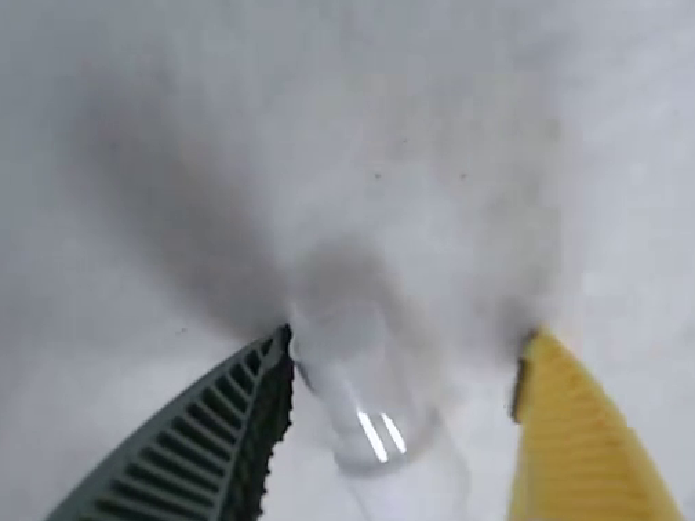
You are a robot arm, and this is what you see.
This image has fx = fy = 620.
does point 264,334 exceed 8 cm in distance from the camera Yes
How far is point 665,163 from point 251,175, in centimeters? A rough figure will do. 7
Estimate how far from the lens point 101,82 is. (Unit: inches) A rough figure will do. 4
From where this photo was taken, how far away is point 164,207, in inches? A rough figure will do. 4
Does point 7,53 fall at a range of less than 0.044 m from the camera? No
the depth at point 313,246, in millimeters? 118
